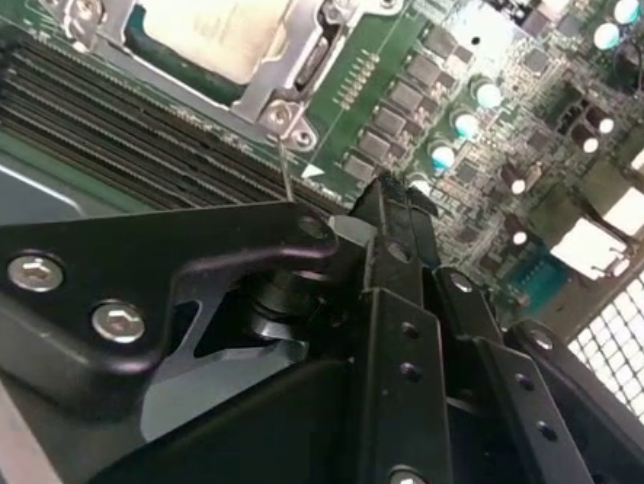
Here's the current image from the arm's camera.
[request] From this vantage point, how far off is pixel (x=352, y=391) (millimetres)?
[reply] 79
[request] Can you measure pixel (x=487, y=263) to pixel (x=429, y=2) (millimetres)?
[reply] 104
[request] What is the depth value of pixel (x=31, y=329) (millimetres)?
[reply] 66
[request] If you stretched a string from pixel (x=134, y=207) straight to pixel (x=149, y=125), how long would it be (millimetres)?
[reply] 34
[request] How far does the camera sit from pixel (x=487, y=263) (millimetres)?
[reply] 232
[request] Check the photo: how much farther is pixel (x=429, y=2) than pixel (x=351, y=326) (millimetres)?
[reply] 87
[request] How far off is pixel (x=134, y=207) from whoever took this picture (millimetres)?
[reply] 227
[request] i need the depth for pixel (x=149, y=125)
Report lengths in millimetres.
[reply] 211
